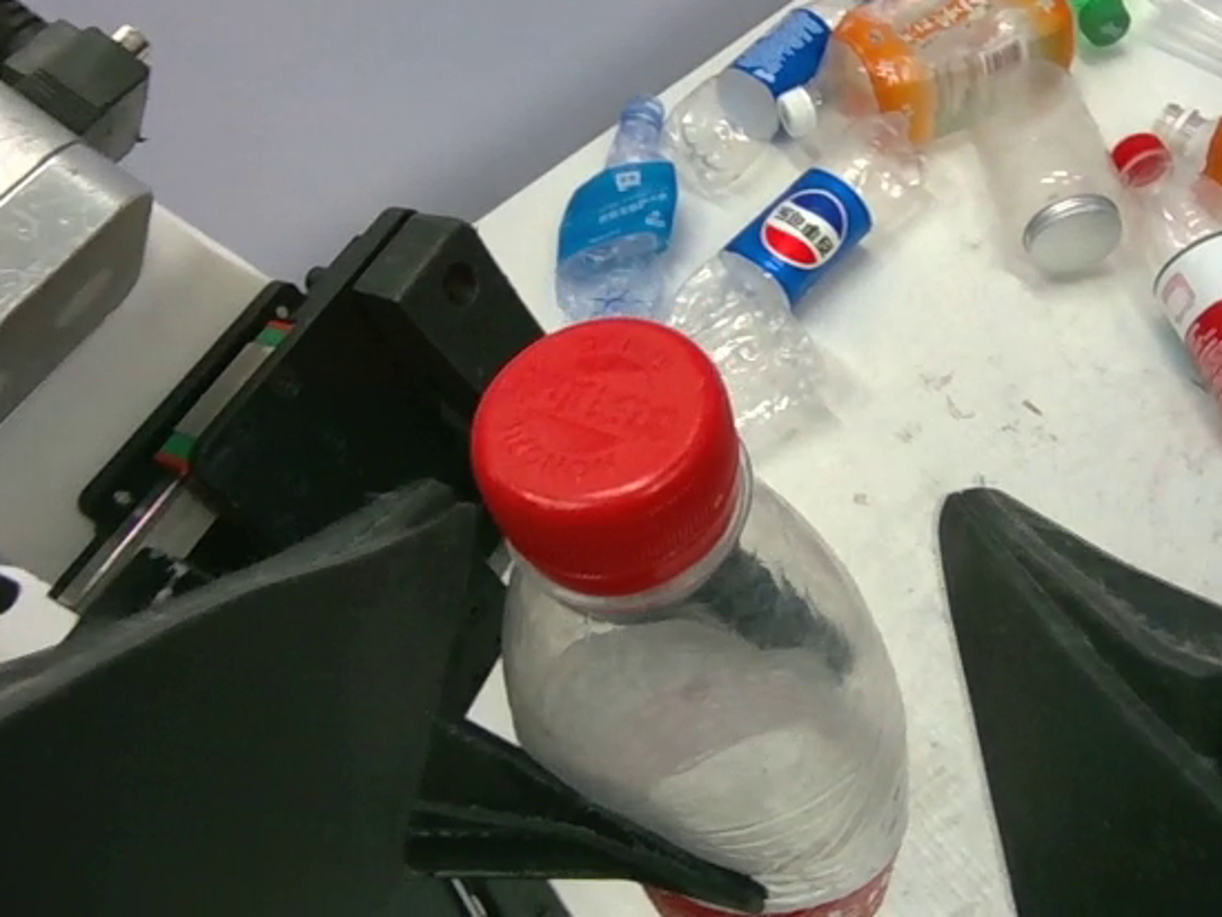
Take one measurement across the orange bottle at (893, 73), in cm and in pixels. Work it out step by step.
Real size ≈ 19.5 cm
Edge pixels: (785, 117), (1068, 4)
Apparent size = √((1068 − 785)² + (117 − 4)²) = 305 px
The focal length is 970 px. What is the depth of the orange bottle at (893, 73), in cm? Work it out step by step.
Distance from the camera = focal length × real size / apparent size = 970 × 19.5 / 305 = 62.0 cm
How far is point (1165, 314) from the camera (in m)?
0.55
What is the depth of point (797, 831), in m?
0.15
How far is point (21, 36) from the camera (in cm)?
11.6
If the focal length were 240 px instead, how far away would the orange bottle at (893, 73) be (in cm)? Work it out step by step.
Distance from the camera = focal length × real size / apparent size = 240 × 19.5 / 305 = 15.3 cm
